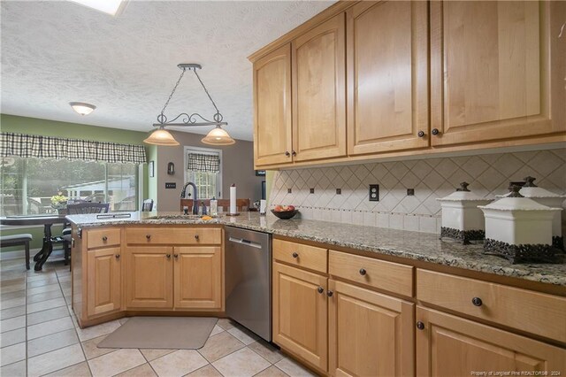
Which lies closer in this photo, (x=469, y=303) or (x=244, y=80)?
(x=469, y=303)

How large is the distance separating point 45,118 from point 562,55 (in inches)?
258

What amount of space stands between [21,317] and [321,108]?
10.4 ft

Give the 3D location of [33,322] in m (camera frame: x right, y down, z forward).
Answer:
(-2.14, 1.15, 2.35)

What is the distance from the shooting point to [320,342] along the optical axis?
155cm

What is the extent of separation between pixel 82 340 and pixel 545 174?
122 inches

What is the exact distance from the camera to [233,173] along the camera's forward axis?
706 centimetres

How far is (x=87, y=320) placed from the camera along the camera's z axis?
224 cm

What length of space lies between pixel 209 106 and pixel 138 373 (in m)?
3.48

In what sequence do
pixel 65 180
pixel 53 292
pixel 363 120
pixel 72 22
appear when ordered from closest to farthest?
pixel 363 120
pixel 72 22
pixel 53 292
pixel 65 180

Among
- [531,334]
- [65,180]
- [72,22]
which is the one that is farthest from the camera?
[65,180]

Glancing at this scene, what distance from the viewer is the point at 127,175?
20.0ft

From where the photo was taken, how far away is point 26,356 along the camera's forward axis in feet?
6.16

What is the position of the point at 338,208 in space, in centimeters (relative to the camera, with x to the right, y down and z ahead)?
(45, 16, 222)

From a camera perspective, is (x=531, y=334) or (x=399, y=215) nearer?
(x=531, y=334)

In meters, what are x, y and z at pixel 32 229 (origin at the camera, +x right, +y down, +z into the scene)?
(-4.45, 0.73, 4.88)

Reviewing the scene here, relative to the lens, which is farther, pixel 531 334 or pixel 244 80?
pixel 244 80

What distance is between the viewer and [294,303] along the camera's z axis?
5.62ft

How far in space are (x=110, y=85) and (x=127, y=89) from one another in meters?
0.19

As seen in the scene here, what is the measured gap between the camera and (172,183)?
19.6ft

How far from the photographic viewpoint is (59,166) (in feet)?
17.3

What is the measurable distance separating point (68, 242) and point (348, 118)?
4613 mm

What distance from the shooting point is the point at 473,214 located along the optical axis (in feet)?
4.39
